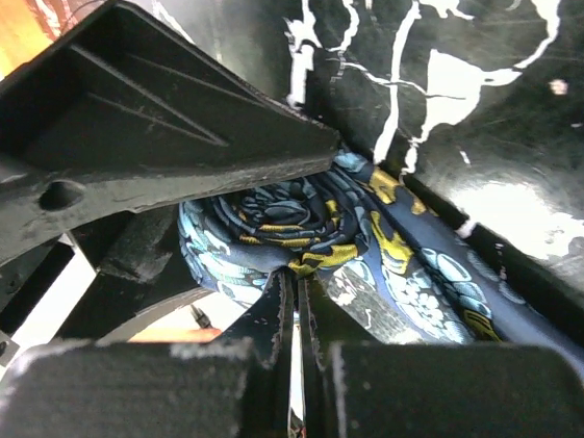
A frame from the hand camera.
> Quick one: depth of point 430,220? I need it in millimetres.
121 mm
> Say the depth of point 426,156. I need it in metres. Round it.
0.11 m
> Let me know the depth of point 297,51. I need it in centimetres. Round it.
12 cm
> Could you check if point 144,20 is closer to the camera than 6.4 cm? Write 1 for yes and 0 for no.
0
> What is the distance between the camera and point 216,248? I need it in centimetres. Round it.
13 cm
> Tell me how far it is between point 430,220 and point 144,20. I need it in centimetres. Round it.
10 cm
